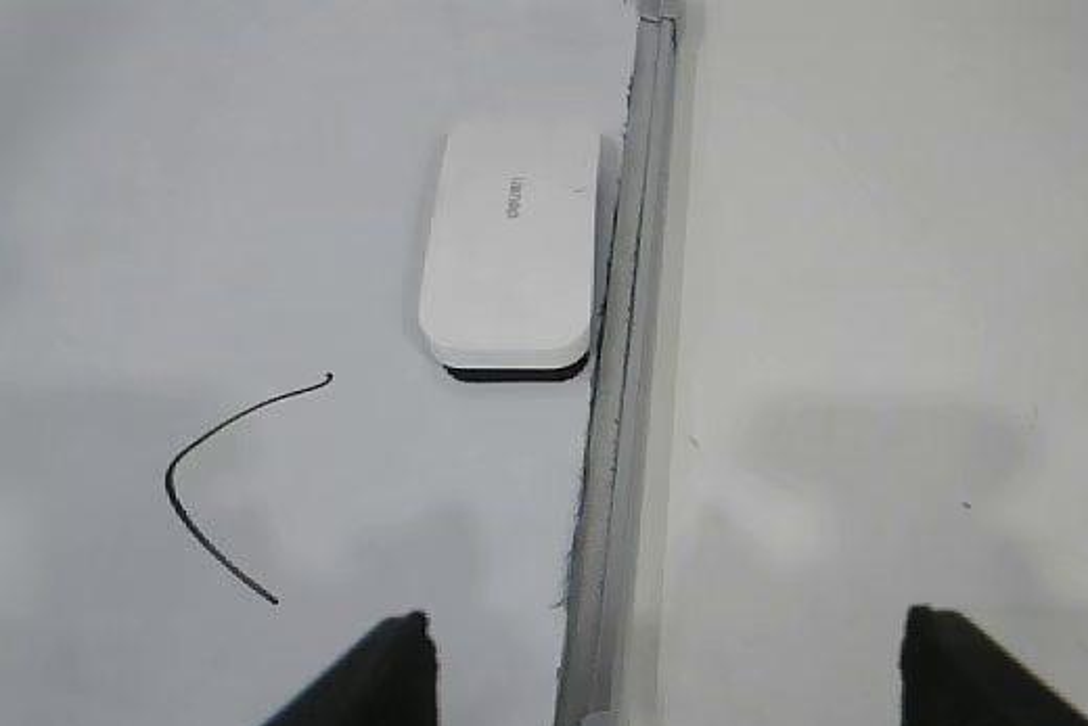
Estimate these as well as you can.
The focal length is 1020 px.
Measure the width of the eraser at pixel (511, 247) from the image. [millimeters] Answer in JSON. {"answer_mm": 60}
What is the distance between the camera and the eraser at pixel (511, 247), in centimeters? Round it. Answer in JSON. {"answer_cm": 37}
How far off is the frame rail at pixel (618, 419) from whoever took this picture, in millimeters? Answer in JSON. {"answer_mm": 363}
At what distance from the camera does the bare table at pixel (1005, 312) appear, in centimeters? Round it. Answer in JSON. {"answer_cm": 41}
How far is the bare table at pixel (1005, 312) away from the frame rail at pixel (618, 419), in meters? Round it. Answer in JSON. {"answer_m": 0.16}
